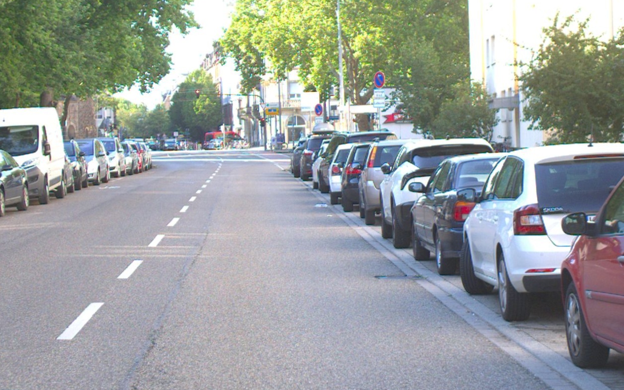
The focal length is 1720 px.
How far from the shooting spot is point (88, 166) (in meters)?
53.9

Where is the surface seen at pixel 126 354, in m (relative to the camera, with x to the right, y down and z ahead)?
(-1.41, 1.20, 13.04)

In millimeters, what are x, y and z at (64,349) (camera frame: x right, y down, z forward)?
(-1921, 1186, 13331)

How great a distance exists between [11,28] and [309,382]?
169 ft

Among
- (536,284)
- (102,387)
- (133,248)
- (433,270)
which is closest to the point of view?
(102,387)

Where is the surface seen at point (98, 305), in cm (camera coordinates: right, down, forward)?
(-210, 108, 1693)

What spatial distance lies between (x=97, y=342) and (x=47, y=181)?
93.8 feet

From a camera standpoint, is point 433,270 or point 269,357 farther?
point 433,270

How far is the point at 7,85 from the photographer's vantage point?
2935 inches

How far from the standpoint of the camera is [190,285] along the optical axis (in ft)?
62.8

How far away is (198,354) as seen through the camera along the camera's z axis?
42.5 ft

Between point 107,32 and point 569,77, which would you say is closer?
point 569,77

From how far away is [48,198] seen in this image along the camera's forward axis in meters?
41.9

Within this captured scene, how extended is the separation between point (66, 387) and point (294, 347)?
8.95 ft

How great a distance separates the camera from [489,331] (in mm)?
14565

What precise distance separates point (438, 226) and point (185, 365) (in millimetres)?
9484

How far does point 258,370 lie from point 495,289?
541 cm

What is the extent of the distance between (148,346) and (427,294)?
525 centimetres

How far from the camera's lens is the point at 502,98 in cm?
7400

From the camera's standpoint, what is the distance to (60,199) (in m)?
42.1

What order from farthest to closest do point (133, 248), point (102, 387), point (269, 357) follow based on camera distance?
point (133, 248) → point (269, 357) → point (102, 387)

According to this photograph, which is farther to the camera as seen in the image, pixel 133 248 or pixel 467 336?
pixel 133 248

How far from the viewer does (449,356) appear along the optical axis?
12856 mm
